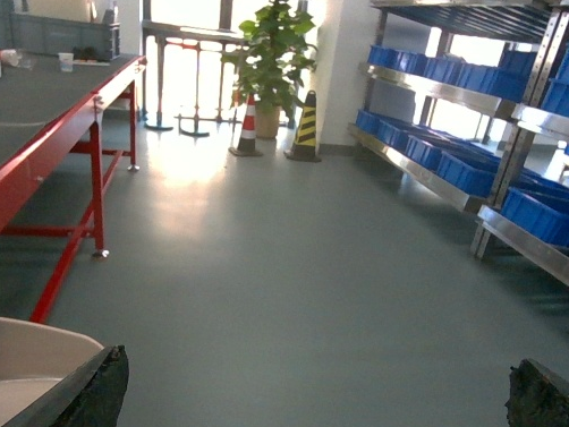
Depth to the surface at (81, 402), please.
7.6 cm
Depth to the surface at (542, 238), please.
215.7 cm
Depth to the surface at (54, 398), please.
7.7 cm
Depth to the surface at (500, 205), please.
259.4 cm
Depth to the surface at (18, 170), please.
101.0 cm
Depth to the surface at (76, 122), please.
153.1 cm
